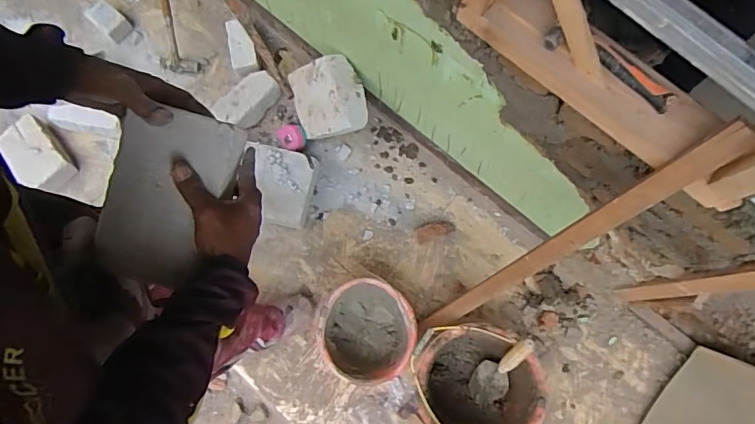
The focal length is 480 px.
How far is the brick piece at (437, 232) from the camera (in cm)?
136.2
